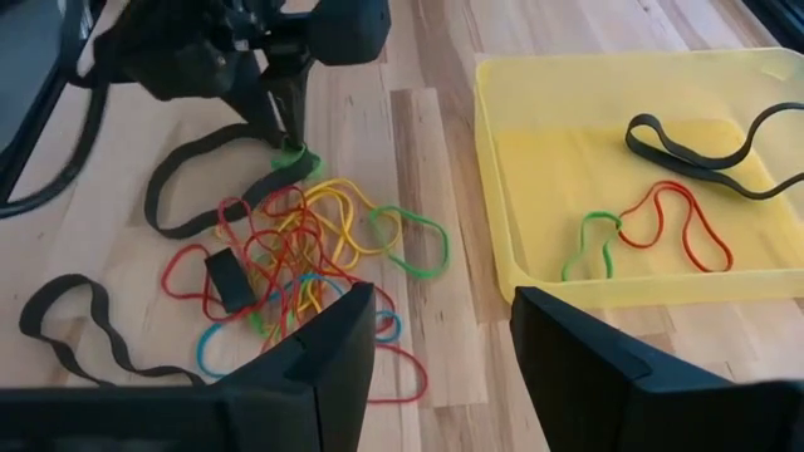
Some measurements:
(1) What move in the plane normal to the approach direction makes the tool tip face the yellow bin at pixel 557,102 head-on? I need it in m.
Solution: The move is 0.112 m right and 0.035 m up.
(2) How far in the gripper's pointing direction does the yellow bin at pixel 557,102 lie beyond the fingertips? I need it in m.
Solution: Around 0.257 m forward.
